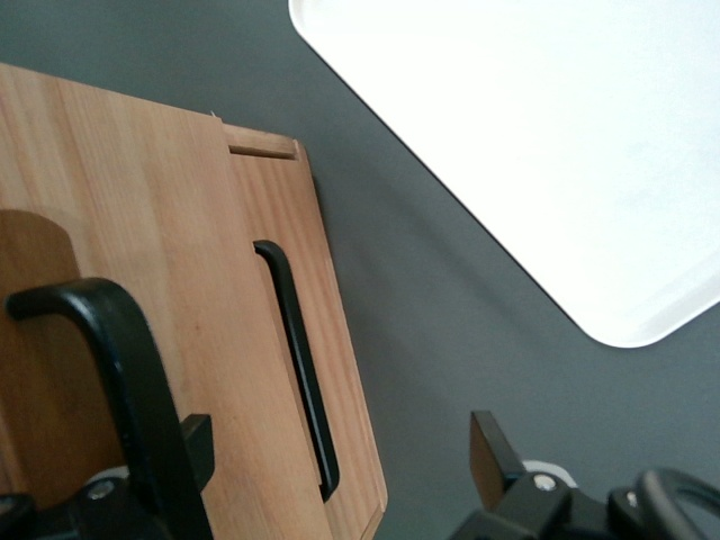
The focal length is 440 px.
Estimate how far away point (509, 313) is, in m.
0.332
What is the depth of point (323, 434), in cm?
27.1
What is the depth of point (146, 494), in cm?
10.0
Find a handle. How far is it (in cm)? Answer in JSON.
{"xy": [268, 250], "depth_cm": 25.1}
